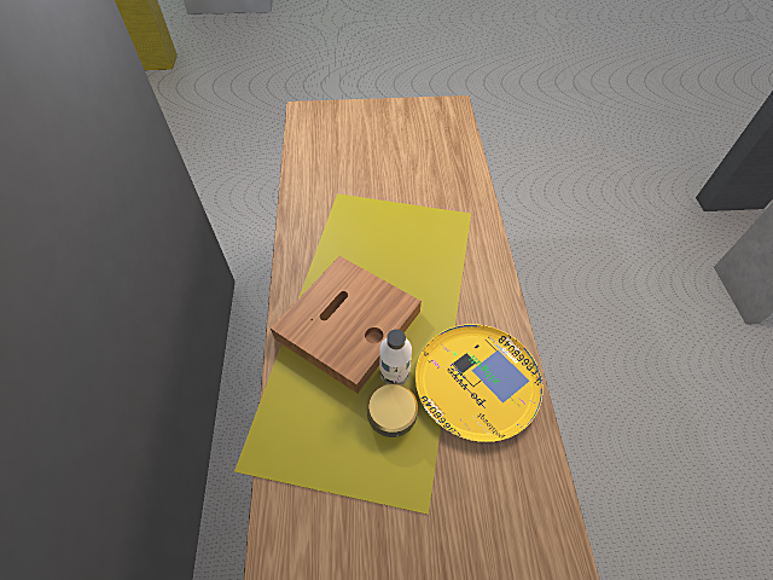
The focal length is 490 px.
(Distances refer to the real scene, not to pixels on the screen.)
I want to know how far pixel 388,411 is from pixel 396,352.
10.3 cm.

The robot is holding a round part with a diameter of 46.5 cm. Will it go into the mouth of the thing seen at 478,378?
No.

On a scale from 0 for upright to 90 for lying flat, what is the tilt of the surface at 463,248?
86 degrees.

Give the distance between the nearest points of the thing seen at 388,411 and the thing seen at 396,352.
0.8 cm.

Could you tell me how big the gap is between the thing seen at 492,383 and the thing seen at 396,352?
1.0 cm.

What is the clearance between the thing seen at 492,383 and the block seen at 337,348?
5.2 cm.

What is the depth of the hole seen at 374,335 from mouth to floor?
1.7 cm.

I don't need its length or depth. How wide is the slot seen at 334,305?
1.8 cm.

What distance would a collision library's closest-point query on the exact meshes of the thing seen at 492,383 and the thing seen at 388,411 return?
0.9 cm.

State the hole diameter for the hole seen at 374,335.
3.4 cm.

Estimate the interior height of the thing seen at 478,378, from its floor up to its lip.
1.3 cm.

